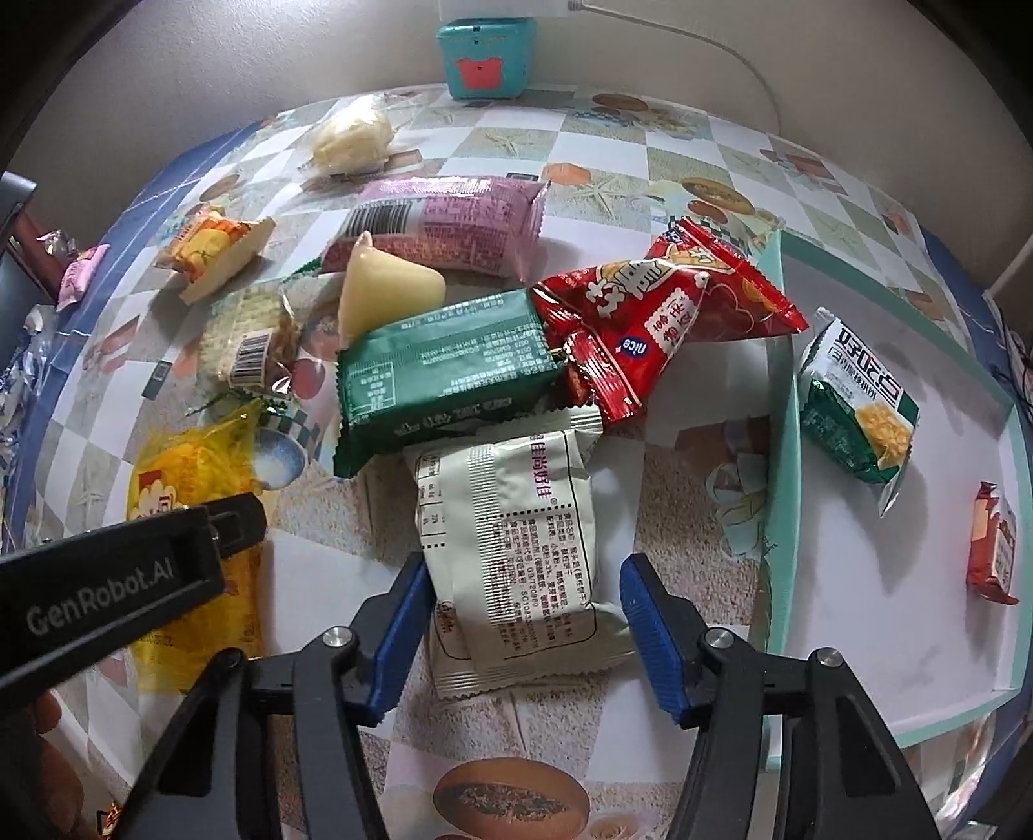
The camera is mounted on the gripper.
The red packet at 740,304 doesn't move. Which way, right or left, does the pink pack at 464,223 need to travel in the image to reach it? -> right
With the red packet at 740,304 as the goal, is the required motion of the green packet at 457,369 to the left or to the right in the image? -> right
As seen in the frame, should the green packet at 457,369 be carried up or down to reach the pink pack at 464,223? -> up
